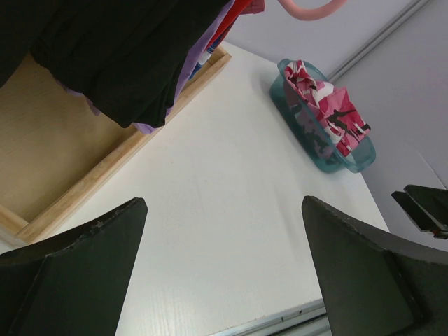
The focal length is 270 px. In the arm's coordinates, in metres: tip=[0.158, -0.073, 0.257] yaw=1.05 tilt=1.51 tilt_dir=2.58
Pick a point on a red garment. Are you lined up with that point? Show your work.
Red garment: pixel (227, 22)
Where the gripper would land if lowered straight down: (112, 288)
Offset right in the picture ~ -0.002 m
Offset up in the picture ~ 0.175 m
Picture right, in the arm's axes = (cos(yaw), sin(yaw)) = (cos(1.05), sin(1.05)) = (0.498, 0.867)
Picture up, in the arm's axes = (-sin(yaw), cos(yaw)) = (-0.867, 0.498)
Move = offset right * picture right + offset up * picture up = -0.002 * (0.498, 0.867) + 0.175 * (-0.867, 0.498) = (-0.153, 0.085) m
New position = tip + move = (0.158, -0.073) + (-0.153, 0.085) = (0.005, 0.012) m
Distance to move = sqrt((-0.153)**2 + 0.085**2) = 0.175 m
Lined up (within 0.02 m)? 0.175 >= 0.02, so no
